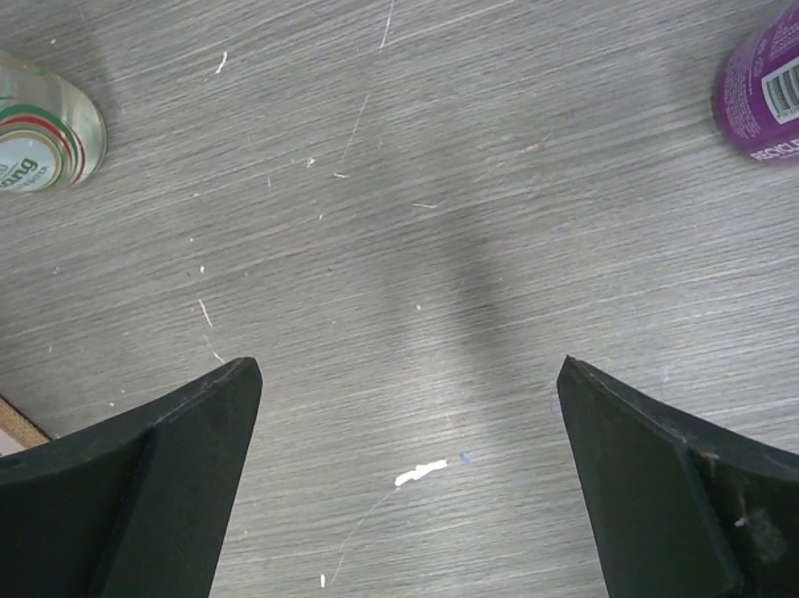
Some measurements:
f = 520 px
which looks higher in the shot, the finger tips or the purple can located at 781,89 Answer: the purple can located at 781,89
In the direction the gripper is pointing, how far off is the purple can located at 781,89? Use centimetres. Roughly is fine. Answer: about 10cm
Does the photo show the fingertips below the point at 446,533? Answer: no
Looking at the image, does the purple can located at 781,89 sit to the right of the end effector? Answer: yes
